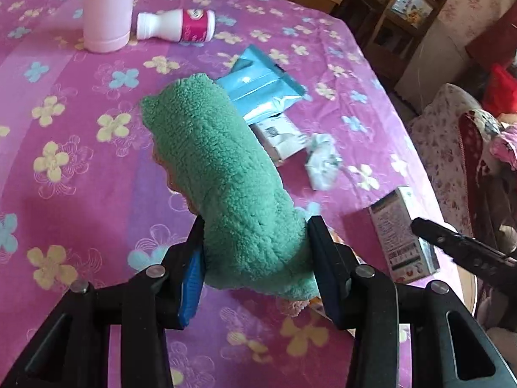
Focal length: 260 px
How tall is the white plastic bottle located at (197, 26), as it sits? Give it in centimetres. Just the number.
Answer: 4.7
